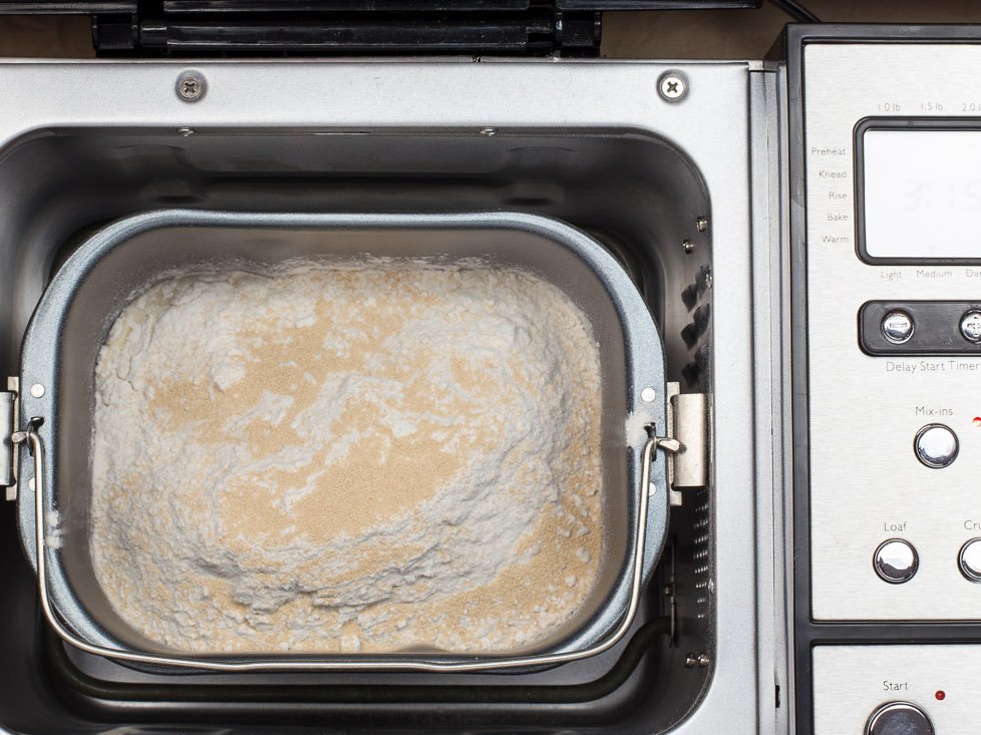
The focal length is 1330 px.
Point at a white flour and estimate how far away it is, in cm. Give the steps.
Pixel: (347, 458)
Endpoints: (93, 466), (597, 454)
Size in pixels = √((597 - 93)² + (466 - 454)²) = 504 px
Physical size ≈ 16.8 cm
Distance from the camera = focal length × physical size / size in pixels = 1330 × 16.8 / 504 = 44.3 cm
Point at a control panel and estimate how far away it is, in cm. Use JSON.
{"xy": [980, 419], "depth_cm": 39.1}
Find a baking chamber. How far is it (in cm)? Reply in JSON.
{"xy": [336, 211], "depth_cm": 44.9}
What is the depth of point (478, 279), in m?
0.454
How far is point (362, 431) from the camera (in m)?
0.446
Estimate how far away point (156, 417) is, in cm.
44.1
